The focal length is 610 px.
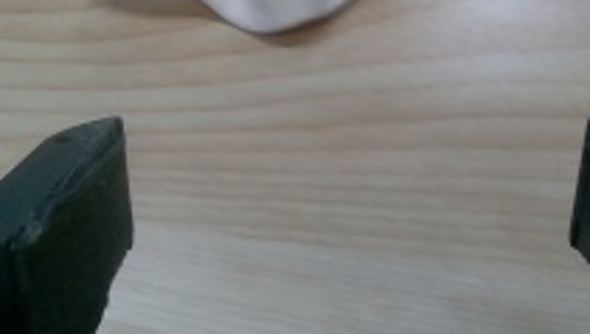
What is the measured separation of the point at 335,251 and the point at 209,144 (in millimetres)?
46

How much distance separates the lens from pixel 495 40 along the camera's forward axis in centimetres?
16.8

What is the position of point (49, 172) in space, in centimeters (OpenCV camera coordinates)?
(-3.2, 0.1, 8.0)

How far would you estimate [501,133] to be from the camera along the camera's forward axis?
150 mm

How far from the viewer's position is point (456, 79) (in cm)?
16.1

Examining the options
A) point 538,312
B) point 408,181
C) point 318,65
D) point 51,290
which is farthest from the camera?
point 318,65

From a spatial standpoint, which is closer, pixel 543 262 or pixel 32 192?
pixel 32 192

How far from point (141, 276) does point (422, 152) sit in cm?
7.2

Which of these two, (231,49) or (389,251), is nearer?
(389,251)

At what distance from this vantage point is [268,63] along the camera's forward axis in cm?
17.4

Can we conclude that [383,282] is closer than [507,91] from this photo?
Yes

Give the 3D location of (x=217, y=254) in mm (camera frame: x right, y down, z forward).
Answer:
(-18, 20, 142)

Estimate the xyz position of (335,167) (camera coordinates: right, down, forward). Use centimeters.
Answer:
(1.0, 0.0, 15.1)

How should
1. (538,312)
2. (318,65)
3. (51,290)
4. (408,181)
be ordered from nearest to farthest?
(51,290) → (538,312) → (408,181) → (318,65)

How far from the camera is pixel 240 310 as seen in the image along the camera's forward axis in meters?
0.134

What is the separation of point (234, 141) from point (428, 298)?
6.3 cm

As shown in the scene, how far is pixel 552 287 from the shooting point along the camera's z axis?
12.7 centimetres

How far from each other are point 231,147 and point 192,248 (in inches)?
1.15

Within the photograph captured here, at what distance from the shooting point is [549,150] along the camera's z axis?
0.146 meters

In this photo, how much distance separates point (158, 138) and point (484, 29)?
0.314ft

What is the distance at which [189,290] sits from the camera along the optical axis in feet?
0.452

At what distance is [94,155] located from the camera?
8.6 centimetres

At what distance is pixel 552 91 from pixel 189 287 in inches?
4.02
